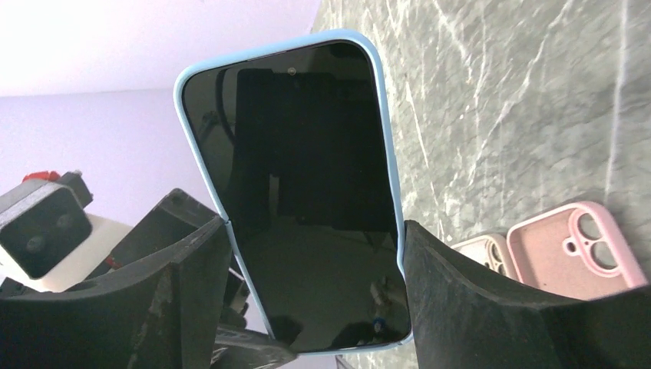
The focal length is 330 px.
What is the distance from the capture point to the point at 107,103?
79.0 centimetres

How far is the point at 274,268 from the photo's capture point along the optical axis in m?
0.142

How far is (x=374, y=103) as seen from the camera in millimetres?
111

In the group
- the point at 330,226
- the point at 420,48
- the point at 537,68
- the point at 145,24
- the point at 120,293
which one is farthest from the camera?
the point at 145,24

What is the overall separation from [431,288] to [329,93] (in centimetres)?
6.9

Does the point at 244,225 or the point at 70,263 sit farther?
the point at 70,263

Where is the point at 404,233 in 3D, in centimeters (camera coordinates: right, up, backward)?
(2.9, -2.0, -13.3)

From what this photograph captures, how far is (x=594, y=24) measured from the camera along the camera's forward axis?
186mm

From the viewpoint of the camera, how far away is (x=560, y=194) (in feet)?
0.716

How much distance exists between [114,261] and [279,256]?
0.414 feet

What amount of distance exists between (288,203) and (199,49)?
691 mm

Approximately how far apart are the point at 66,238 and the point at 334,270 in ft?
0.549

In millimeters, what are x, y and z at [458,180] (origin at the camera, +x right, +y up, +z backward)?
(120, 2, -313)

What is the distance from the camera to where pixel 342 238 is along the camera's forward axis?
5.27 inches

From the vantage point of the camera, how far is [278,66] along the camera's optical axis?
0.107 m

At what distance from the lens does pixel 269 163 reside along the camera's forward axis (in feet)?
0.398

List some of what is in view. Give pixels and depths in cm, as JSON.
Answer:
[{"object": "light blue phone case", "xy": [388, 138], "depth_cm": 11.6}]

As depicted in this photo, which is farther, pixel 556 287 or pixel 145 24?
pixel 145 24
